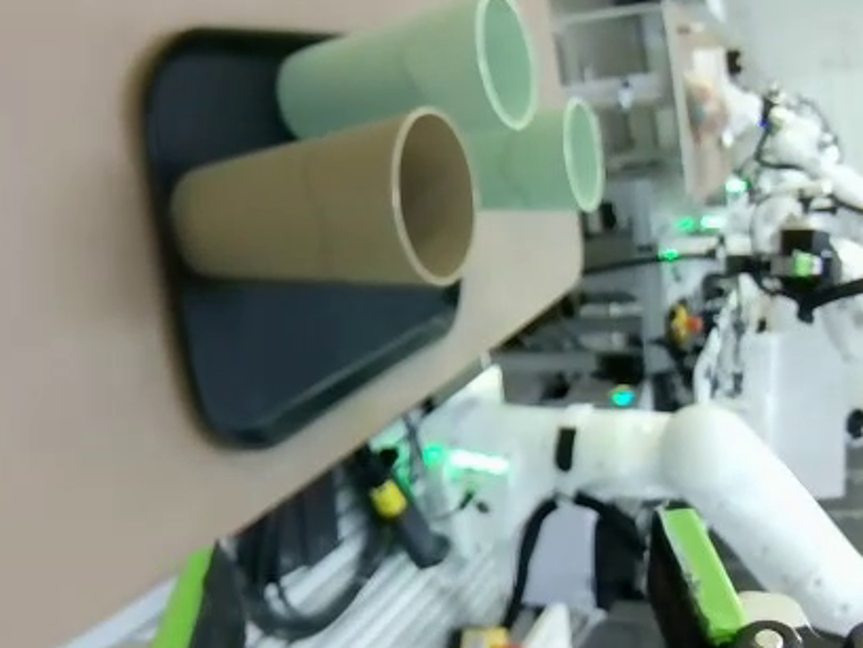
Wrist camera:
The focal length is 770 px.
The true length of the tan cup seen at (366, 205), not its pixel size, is 17 centimeters.
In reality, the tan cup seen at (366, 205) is 7 centimeters wide.
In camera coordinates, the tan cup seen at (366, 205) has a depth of 35 centimeters.
